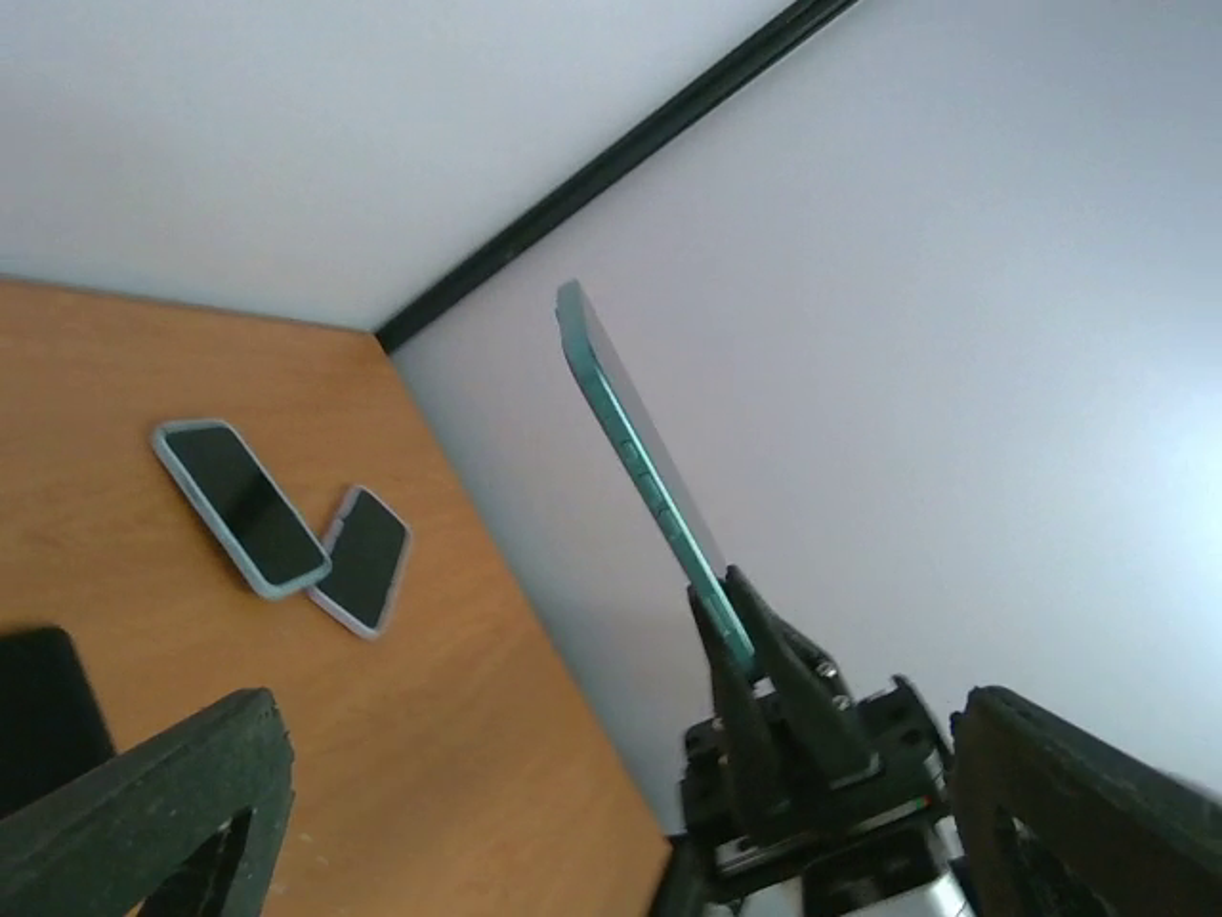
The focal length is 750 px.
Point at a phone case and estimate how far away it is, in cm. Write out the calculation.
Position in the image: (273, 591)
Edge pixels: (180, 420), (303, 588)
Apparent size = sqrt((303 - 180)^2 + (588 - 420)^2) = 208 px
Actual size ≈ 15.8 cm
Distance from the camera = focal length * actual size / apparent size = 750 * 15.8 / 208 = 57.0 cm
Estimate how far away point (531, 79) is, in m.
0.657
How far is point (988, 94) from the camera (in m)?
0.760
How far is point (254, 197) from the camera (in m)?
0.597
